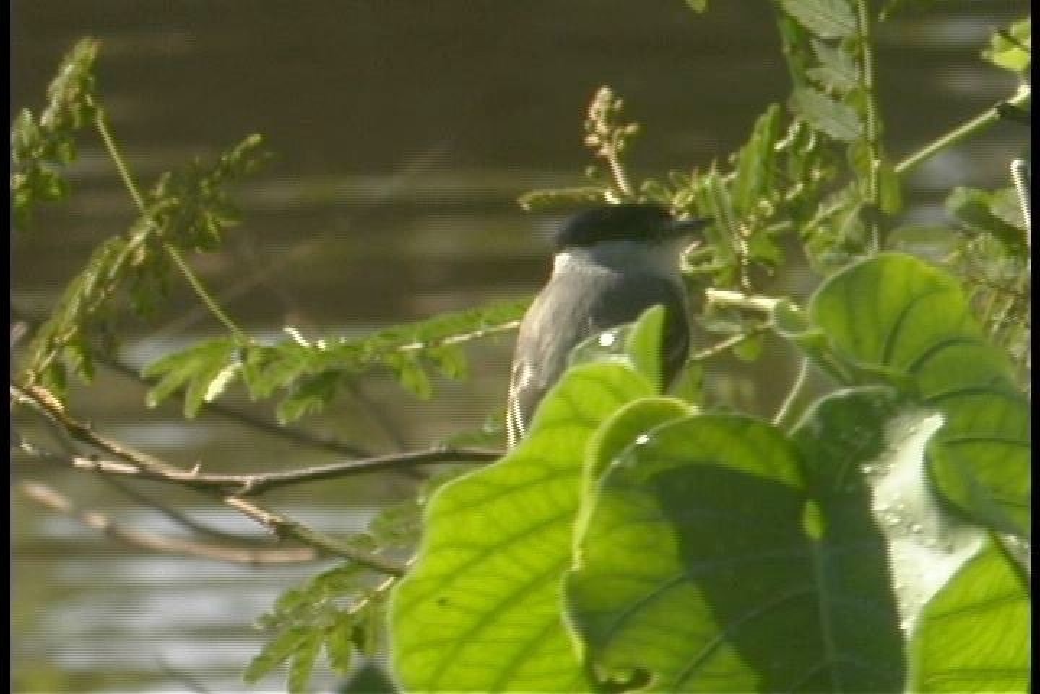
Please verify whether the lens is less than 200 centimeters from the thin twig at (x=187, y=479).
yes
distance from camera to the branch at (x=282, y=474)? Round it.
The depth is 88 centimeters.
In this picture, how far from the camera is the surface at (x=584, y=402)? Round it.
It's about 56 centimeters away.
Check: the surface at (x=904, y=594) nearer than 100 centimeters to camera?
yes
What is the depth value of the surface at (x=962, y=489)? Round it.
53 centimeters, roughly.
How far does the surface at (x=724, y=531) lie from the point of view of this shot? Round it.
The depth is 55 centimeters.
